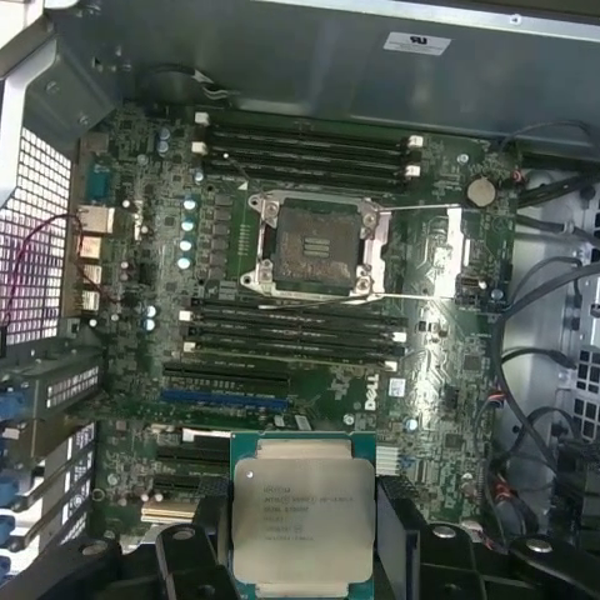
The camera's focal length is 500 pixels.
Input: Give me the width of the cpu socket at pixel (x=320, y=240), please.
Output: about 88 mm
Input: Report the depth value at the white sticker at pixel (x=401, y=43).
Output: about 247 mm
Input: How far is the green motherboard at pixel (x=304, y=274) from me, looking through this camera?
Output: about 355 mm
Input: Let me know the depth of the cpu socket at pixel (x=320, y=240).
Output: about 355 mm
